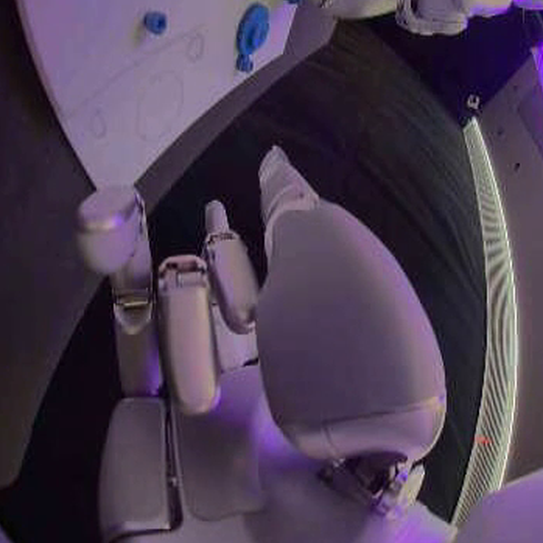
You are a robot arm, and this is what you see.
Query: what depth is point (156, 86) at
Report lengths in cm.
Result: ~14.7 centimeters
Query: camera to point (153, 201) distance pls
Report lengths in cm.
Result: ~26.9 centimeters
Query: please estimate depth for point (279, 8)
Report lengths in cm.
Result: ~21.6 centimeters
